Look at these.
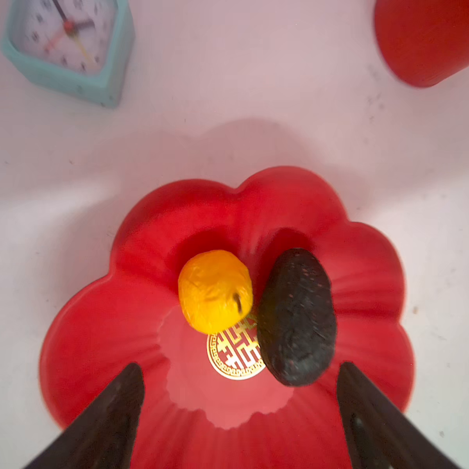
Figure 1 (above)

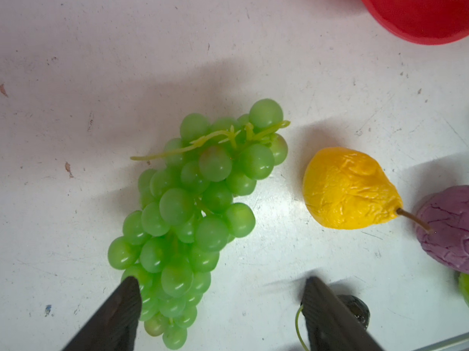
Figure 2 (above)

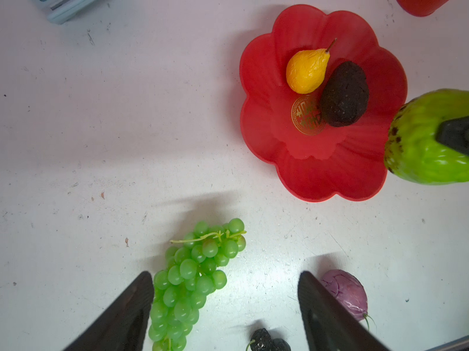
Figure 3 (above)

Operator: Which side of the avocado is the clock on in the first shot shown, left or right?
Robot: Left.
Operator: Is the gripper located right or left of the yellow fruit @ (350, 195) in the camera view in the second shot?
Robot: Left.
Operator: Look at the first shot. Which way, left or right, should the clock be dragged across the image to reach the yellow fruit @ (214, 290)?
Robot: Right.
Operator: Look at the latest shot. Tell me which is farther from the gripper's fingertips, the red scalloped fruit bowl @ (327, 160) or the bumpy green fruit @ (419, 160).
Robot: The red scalloped fruit bowl.
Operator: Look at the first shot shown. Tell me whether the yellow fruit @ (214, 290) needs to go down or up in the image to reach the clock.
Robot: Up.
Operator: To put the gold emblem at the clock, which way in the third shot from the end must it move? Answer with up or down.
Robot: Up.
